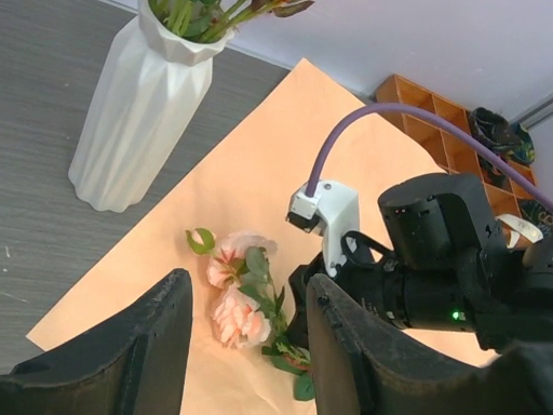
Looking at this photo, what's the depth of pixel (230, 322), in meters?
0.462 m
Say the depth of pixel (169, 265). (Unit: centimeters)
48.9 cm
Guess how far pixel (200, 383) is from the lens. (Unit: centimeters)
44.5 cm
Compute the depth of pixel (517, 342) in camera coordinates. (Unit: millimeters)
307 mm
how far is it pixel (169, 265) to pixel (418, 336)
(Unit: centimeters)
35.5 cm
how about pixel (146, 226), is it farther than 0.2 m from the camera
yes
